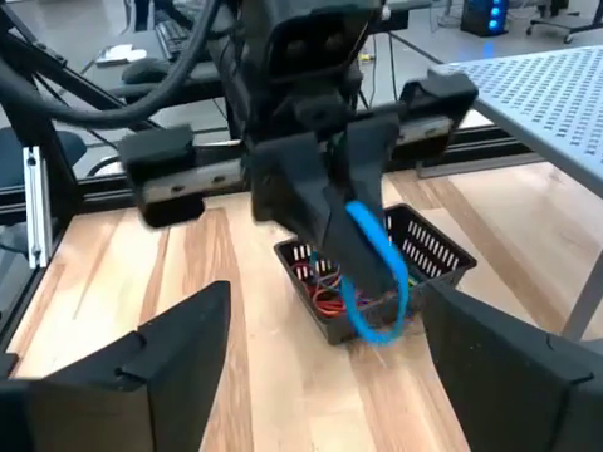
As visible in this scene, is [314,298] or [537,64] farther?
[537,64]

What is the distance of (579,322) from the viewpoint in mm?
319

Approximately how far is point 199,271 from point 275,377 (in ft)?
0.546

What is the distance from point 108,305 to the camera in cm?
42.2

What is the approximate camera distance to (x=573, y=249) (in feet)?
1.484

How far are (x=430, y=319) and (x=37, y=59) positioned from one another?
0.533 m

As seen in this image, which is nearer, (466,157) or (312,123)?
(312,123)

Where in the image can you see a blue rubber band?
(400,273)

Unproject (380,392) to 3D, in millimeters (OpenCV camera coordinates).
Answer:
(63, 134, 329)

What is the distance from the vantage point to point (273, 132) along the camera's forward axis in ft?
0.633

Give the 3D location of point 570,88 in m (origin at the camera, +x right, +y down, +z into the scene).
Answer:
(0.269, -0.138, 0.414)

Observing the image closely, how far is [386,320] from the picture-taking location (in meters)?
0.369

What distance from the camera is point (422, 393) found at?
326 millimetres

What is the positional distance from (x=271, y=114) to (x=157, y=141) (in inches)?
2.13

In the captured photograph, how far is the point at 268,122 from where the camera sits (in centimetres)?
19.2

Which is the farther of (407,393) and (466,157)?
(466,157)

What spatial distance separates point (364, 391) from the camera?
1.084ft
